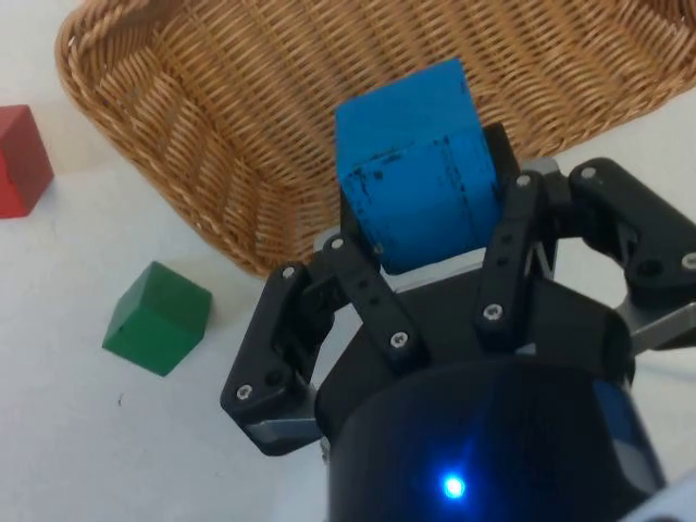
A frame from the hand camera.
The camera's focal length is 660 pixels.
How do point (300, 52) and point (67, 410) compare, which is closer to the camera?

Point (300, 52)

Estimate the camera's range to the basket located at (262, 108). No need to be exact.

About 387 mm

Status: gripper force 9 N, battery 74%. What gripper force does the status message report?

The reported gripper force is 9 N.

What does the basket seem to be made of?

It seems to be made of woven wicker.

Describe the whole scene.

A black robotic gripper is holding a blue block over the edge of a brown woven basket. A green block and a partly visible red block rest on the white surface to the left. A bright blue light glows on the gripper's body.

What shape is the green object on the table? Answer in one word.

Cube

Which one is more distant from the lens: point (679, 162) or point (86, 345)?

Point (86, 345)

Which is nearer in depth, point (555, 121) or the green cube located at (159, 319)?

Point (555, 121)

